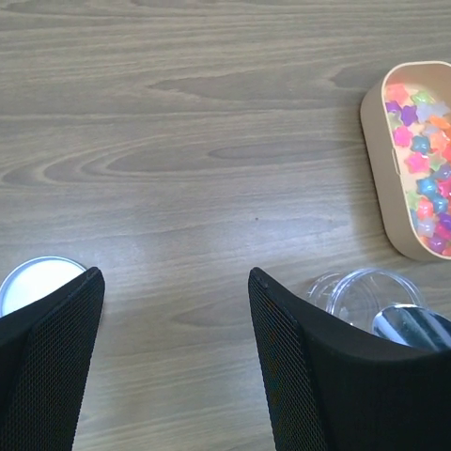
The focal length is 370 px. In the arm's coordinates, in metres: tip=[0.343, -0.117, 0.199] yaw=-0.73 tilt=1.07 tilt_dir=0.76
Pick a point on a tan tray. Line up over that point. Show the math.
Tan tray: pixel (441, 79)
Where the gripper would land: (155, 289)
Error right in the picture ≈ 0.282 m
Error up in the picture ≈ 0.207 m
Picture right, in the arm's axes = (cos(yaw), sin(yaw)) = (cos(-0.73), sin(-0.73)) = (0.745, -0.667)
Picture up, in the arm's axes = (-sin(yaw), cos(yaw)) = (0.667, 0.745)
Move = error right * picture right + error up * picture up = 0.282 * (0.745, -0.667) + 0.207 * (0.667, 0.745) = (0.348, -0.034) m
New position = tip + move = (0.343, -0.117) + (0.348, -0.034) = (0.691, -0.151) m
Length of the move = sqrt(0.348^2 + (-0.034)^2) = 0.350 m
Lined up already (within 0.02 m)? 0.350 >= 0.02, so no
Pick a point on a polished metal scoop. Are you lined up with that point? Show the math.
Polished metal scoop: pixel (415, 326)
Where the gripper would land: (155, 289)
Error right in the picture ≈ 0.185 m
Error up in the picture ≈ -0.029 m
Picture right, in the arm's axes = (cos(yaw), sin(yaw)) = (cos(-0.73), sin(-0.73)) = (0.745, -0.667)
Picture up, in the arm's axes = (-sin(yaw), cos(yaw)) = (0.667, 0.745)
Move = error right * picture right + error up * picture up = 0.185 * (0.745, -0.667) + (-0.029) * (0.667, 0.745) = (0.118, -0.145) m
New position = tip + move = (0.343, -0.117) + (0.118, -0.145) = (0.461, -0.262) m
Length of the move = sqrt(0.118^2 + (-0.145)^2) = 0.187 m
Lined up (within 0.02 m)? 0.187 >= 0.02, so no
